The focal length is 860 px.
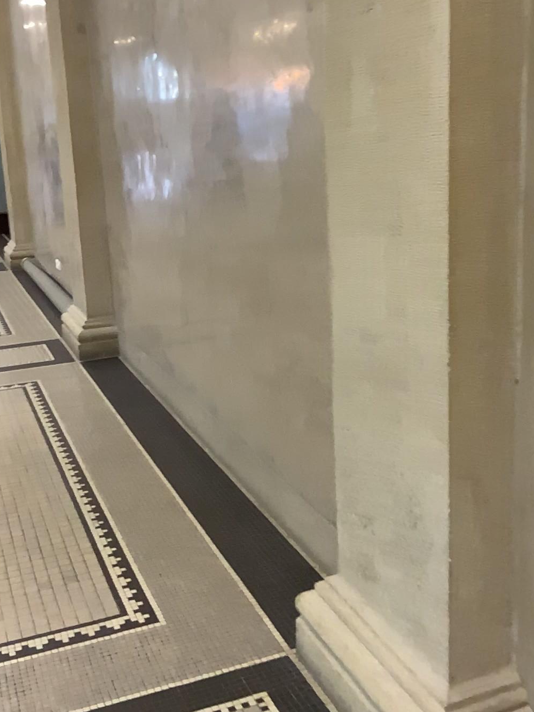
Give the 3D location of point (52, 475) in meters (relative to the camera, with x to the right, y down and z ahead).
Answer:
(-0.97, 0.54, 3.89)

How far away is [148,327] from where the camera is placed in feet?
16.2

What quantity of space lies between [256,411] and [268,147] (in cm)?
105

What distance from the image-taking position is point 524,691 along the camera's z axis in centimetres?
202

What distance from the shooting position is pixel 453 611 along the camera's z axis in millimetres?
1932

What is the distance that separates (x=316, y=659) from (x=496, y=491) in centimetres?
83

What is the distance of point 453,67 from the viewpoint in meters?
1.63

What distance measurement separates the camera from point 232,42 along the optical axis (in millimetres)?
3102

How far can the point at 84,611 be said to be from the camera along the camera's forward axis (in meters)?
2.82

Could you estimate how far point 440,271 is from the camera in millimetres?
1746

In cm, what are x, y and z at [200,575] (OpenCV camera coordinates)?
(-23, 76, 301)

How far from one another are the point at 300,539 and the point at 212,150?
158 cm

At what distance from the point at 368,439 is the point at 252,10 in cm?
160

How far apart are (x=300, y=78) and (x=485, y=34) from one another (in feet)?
3.55

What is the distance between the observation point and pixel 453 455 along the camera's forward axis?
1.85m

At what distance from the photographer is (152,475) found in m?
3.87

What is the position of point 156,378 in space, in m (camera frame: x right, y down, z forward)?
(-0.63, 0.13, 4.89)

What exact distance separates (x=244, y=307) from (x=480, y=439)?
1.64m
